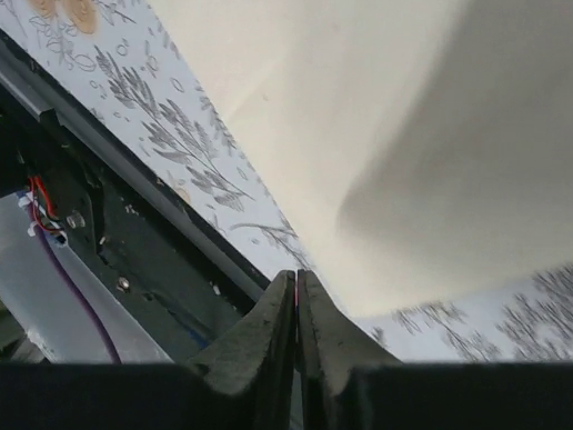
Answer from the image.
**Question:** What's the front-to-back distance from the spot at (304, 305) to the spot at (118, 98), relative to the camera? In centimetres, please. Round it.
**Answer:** About 14 cm.

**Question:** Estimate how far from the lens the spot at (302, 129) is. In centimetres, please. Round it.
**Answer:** About 17 cm.

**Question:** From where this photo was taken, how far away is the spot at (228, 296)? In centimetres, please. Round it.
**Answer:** About 26 cm.

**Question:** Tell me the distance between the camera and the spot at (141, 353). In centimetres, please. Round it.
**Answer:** About 40 cm.

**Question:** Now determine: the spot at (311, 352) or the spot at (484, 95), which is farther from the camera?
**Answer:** The spot at (484, 95).

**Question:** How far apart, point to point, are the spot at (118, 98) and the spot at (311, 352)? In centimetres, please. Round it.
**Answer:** About 20 cm.

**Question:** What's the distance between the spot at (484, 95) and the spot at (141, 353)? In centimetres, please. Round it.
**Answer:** About 36 cm.

